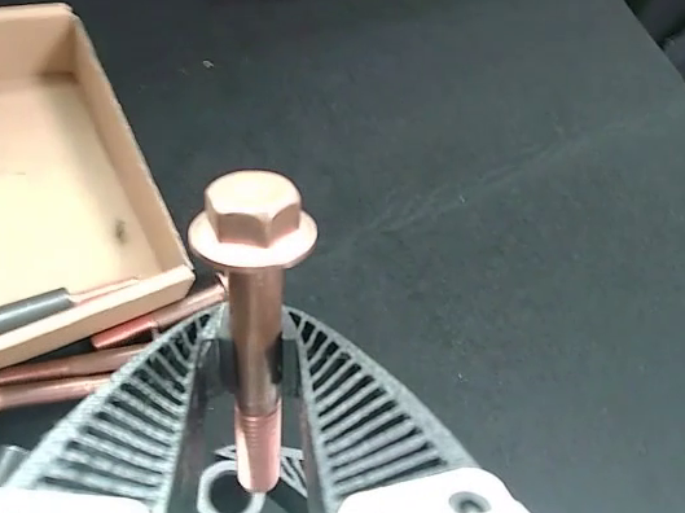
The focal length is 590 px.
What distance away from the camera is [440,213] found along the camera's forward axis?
1.264 feet

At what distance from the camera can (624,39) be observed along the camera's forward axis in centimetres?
57.0

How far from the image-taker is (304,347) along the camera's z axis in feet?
0.376

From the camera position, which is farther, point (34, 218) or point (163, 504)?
point (34, 218)

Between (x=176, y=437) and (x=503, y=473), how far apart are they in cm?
27.5

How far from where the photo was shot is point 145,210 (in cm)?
27.8

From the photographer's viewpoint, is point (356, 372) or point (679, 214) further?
point (679, 214)

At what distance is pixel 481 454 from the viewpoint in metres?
0.325

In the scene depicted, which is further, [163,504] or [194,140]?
[194,140]

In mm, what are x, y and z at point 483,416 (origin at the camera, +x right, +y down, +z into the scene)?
(78, 89, 336)

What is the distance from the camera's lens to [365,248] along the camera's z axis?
1.147 ft

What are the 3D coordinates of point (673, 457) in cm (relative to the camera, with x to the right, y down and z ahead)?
(20.4, 12.4, 38.1)

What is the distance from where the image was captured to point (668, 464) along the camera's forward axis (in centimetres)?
37.8

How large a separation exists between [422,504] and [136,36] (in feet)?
1.110

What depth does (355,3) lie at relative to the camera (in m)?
0.436

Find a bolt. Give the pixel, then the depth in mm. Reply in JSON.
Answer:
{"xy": [254, 215], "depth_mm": 100}

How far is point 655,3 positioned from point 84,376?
789 millimetres

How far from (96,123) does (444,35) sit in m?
0.284
